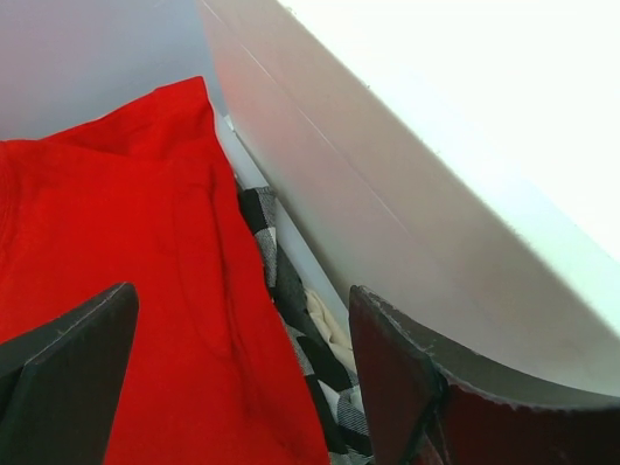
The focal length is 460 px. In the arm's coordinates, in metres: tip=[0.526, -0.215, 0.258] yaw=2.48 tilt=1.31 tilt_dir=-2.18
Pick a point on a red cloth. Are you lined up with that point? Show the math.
Red cloth: pixel (14, 235)
Where the gripper would land, going straight down: (282, 352)
Gap right in the picture ≈ -0.197 m
Gap up in the picture ≈ 0.092 m
Picture right, in the arm's axes = (cos(yaw), sin(yaw)) = (cos(2.48), sin(2.48)) = (-0.789, 0.614)
Picture up, in the arm's axes = (-sin(yaw), cos(yaw)) = (-0.614, -0.789)
Move = gap right · picture right + gap up · picture up = -0.197 · (-0.789, 0.614) + 0.092 · (-0.614, -0.789) = (0.099, -0.194) m
Goal = tip + move = (0.526, -0.215) + (0.099, -0.194) = (0.625, -0.409) m
Length of the move = √(0.099² + (-0.194)²) = 0.218 m
Lined up (within 0.02 m)? 0.218 ≥ 0.02, so no
